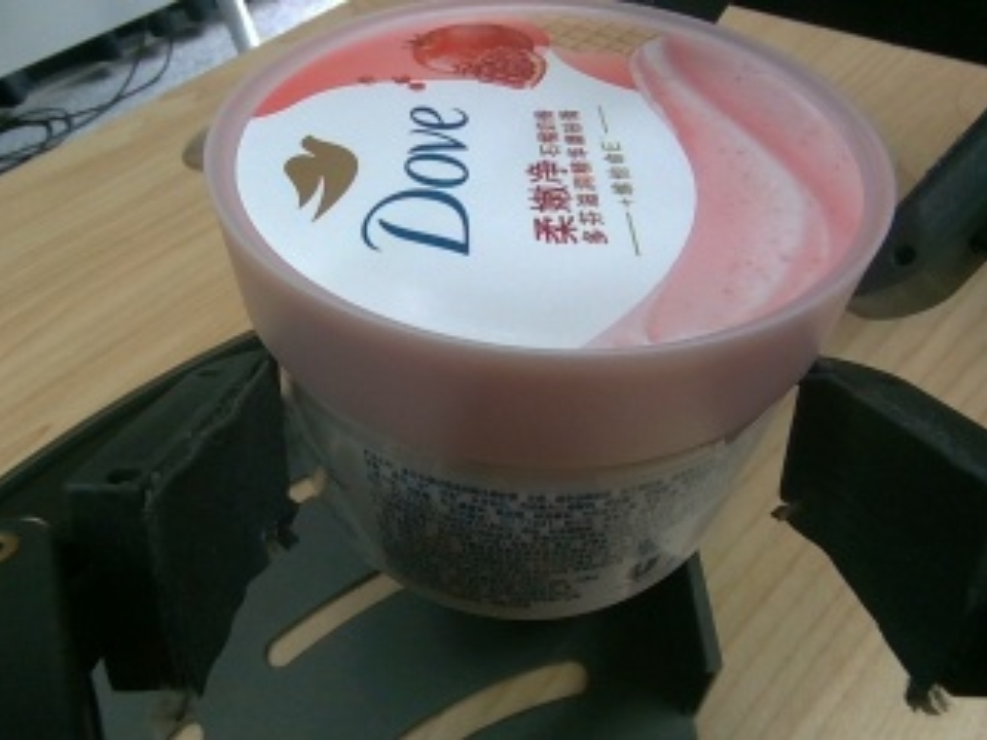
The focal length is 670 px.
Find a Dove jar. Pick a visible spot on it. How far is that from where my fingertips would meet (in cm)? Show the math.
Where the fingertips would meet: pixel (532, 415), depth ≈ 11.4 cm
Dove jar: pixel (553, 195), depth ≈ 7.8 cm
Forward = object depth - fingertip depth = 7.8 - 11.4 = -3.6 cm
Right of the fingertips ≈ 0.0 cm
Down from the fingertips ≈ -2.8 cm
Straight-line distance = √(forward² + right² + down²) = √((-3.6)² + 0.0² + (-2.8)²) = 4.6 cm
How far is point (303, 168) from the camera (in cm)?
7.9
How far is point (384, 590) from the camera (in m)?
0.18
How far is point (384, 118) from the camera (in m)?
0.09
